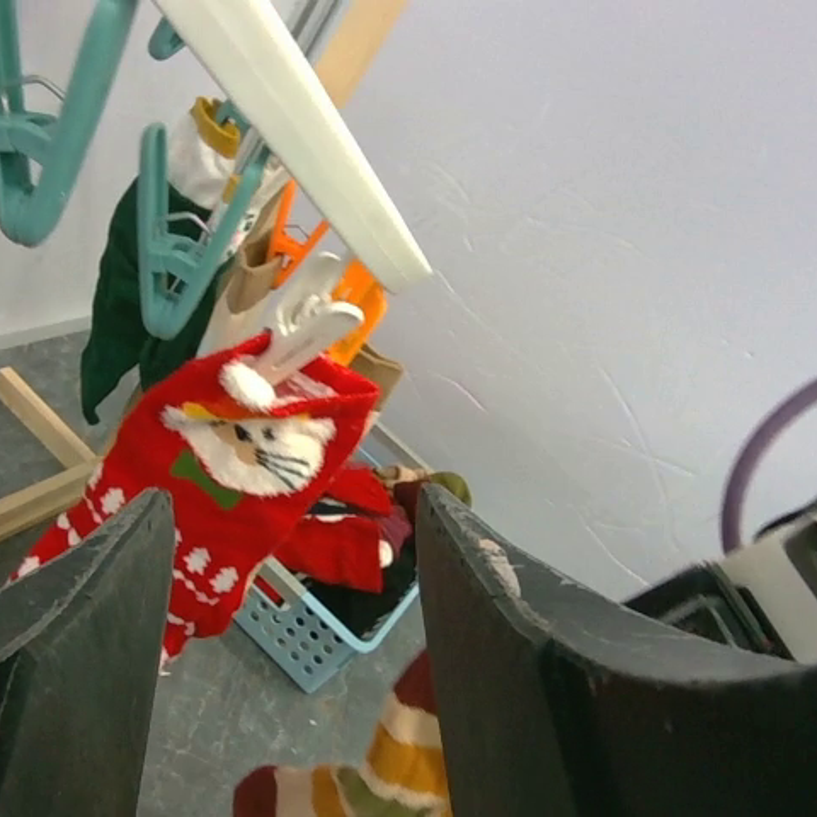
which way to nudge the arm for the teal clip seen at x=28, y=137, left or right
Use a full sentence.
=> To grasp the teal clip seen at x=28, y=137, the jaws have to slide left.
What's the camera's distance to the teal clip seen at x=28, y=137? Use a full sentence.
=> The distance from the camera to the teal clip seen at x=28, y=137 is 6.3 in.
